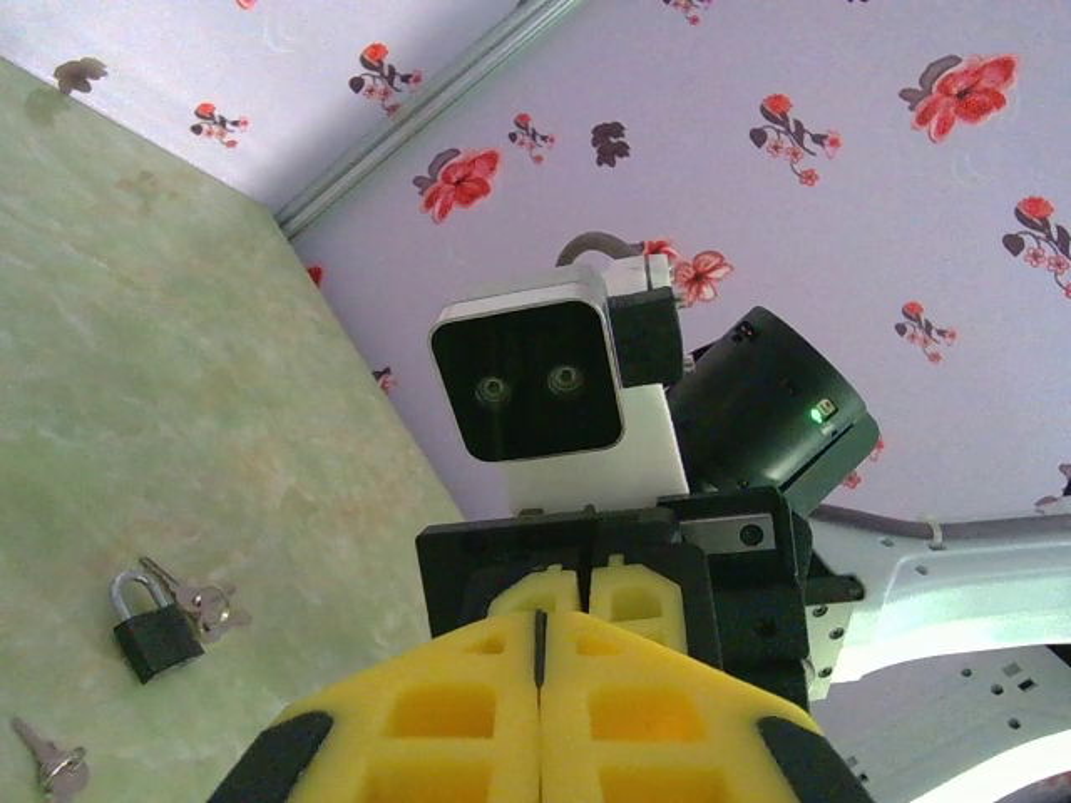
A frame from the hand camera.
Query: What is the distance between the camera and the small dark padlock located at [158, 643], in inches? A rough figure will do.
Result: 11 inches
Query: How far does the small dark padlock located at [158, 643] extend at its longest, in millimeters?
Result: 50 millimeters
